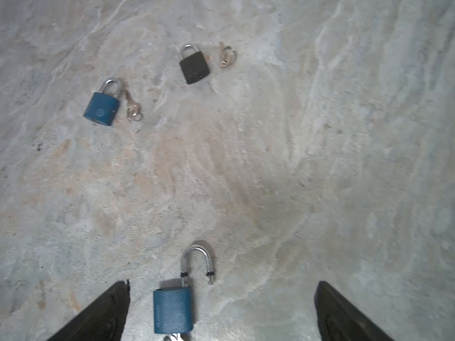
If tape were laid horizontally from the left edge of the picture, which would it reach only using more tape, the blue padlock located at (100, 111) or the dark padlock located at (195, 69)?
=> the dark padlock
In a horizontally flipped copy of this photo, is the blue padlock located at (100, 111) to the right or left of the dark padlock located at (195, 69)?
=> right
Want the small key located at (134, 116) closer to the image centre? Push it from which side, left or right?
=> left
